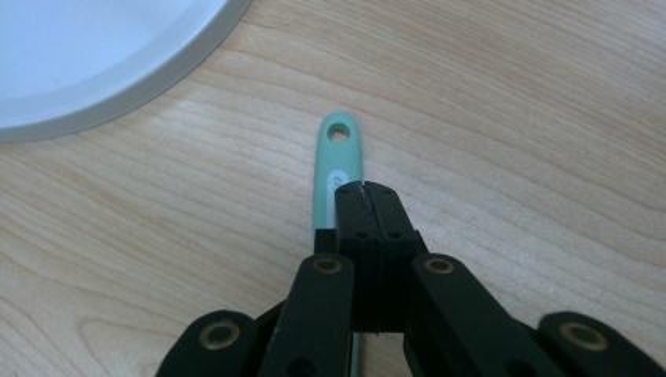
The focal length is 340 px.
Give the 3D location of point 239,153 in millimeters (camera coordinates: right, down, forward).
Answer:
(-35, -13, 128)

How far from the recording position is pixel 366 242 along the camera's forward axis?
7.7 cm

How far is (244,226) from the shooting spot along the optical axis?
0.400 feet

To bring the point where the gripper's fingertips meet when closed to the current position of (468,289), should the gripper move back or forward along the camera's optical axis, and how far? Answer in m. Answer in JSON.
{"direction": "back", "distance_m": 0.049}

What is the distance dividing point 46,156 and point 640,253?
21.7 centimetres

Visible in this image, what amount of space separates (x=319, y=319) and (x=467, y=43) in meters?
0.121

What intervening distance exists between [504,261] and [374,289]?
0.200 feet

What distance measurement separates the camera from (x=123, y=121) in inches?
5.24

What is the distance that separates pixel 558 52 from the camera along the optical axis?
12.9cm

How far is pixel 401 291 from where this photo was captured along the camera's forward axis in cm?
7.8

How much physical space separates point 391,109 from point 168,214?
3.58 inches

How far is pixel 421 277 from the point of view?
68mm

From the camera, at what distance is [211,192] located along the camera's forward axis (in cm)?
12.5

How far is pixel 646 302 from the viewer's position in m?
0.110

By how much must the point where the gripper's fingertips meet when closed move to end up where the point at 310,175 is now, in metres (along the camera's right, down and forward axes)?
(-0.017, -0.011, 0.011)

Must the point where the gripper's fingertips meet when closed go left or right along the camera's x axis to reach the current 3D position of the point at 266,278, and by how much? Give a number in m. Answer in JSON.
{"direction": "left", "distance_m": 0.032}

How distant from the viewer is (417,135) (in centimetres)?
12.5

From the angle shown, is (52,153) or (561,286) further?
(52,153)

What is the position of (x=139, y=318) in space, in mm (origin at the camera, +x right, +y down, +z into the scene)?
(-67, 45, 118)

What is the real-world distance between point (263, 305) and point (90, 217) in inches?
2.88

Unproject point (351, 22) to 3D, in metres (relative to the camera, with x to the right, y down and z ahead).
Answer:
(0.007, -0.066, 0.136)

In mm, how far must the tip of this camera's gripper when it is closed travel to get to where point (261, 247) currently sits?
37

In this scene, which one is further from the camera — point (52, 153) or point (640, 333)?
point (52, 153)

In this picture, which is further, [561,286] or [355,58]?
[355,58]

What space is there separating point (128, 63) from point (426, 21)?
0.380 feet
